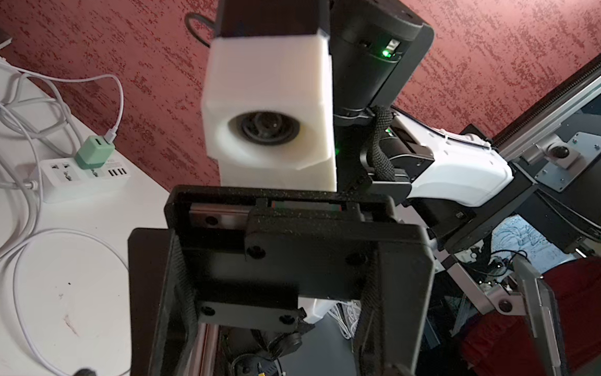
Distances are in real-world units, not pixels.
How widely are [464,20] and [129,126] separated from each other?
0.660 m

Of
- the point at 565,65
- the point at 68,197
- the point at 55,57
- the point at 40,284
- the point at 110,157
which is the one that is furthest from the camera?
the point at 565,65

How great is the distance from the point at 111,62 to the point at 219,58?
650mm

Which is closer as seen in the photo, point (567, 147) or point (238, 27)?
point (238, 27)

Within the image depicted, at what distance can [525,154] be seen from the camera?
2.590ft

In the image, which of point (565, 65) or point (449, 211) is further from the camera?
point (565, 65)

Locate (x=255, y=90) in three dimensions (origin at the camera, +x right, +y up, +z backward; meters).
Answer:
(-0.014, 0.026, -0.101)

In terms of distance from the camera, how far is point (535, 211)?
670 mm

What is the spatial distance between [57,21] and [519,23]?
83.6 cm

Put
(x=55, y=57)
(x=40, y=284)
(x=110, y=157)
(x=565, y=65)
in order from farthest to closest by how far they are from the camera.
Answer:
(x=565, y=65) > (x=55, y=57) > (x=110, y=157) > (x=40, y=284)

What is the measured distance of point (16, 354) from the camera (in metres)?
0.302

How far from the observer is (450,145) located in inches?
14.64

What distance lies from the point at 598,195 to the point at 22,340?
876 mm

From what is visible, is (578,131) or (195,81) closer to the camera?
(195,81)

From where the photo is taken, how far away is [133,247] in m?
0.121

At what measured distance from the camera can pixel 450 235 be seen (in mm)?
472

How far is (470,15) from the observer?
683 mm

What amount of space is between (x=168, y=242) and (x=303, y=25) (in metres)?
0.083

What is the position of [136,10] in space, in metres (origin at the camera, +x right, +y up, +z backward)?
(-0.296, 0.300, -0.588)

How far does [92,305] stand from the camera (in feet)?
1.307

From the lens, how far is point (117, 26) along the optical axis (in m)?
0.594

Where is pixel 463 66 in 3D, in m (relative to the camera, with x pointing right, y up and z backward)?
(0.295, 0.215, -0.725)

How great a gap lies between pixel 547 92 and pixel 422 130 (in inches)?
22.18
